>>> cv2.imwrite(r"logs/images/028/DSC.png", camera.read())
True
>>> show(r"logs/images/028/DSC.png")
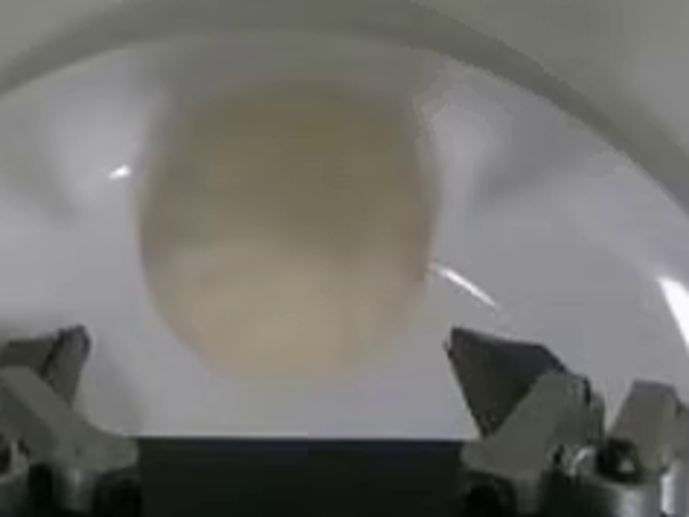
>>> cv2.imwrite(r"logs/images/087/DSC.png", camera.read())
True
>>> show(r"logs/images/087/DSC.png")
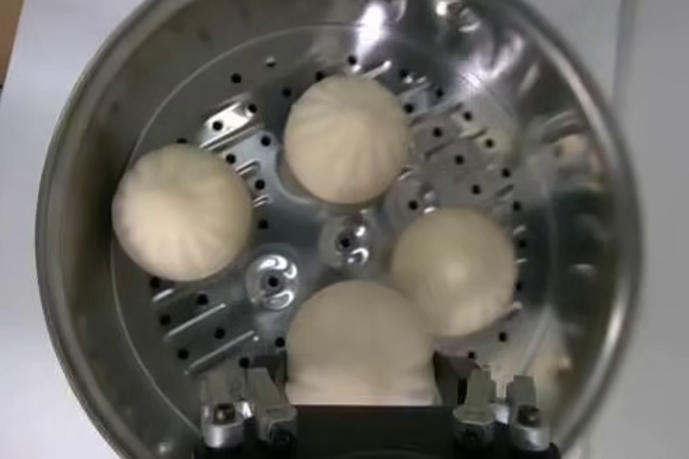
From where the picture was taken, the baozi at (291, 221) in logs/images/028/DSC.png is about 25 cm away.
